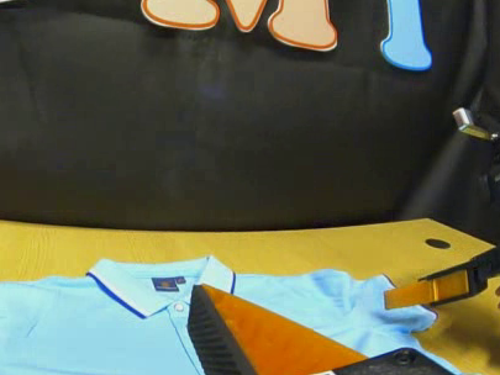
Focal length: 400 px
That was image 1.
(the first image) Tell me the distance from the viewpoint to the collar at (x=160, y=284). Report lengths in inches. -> 16.6 inches
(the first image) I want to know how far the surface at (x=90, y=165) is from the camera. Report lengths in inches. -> 19.8 inches
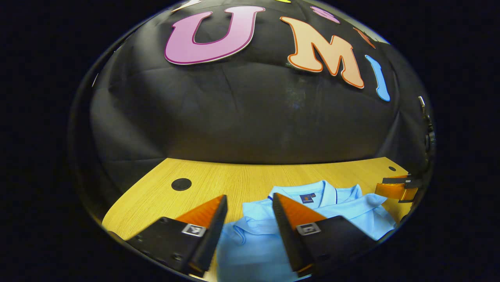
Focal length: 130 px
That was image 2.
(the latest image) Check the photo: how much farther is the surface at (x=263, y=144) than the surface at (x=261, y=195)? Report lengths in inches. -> 3.7 inches
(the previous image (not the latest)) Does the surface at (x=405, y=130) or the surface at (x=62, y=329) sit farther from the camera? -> the surface at (x=405, y=130)
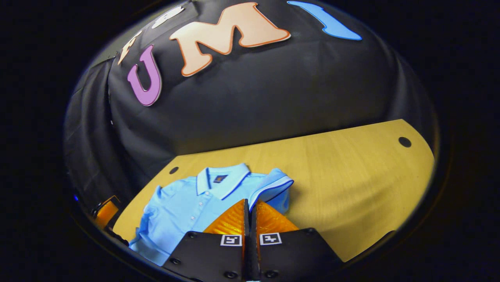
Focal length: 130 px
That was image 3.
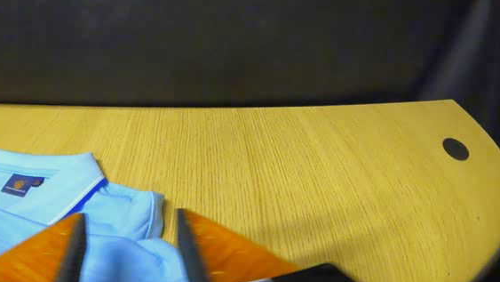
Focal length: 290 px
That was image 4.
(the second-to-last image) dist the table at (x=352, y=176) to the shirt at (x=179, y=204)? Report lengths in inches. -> 16.8 inches
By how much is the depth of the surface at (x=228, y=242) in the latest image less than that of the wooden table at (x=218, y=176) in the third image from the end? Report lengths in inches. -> 7.8 inches
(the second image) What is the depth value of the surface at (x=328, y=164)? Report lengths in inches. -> 15.3 inches
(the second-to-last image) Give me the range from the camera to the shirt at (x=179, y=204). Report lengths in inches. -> 10.6 inches
